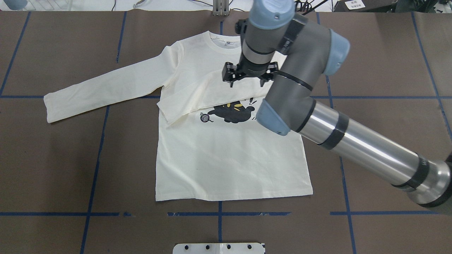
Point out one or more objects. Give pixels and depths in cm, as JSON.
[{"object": "aluminium frame post", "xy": [220, 7], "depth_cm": 99.1}]
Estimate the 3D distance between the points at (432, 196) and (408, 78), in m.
0.66
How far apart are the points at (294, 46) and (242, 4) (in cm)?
85.9
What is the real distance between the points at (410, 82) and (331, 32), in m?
0.69
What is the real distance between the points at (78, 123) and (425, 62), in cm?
131.4
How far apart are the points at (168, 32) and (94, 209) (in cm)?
70.1
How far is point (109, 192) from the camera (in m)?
0.77
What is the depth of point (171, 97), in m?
0.89
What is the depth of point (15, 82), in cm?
90.3
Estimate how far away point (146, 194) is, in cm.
77.5
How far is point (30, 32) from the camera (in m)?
0.99
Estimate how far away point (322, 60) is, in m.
0.46
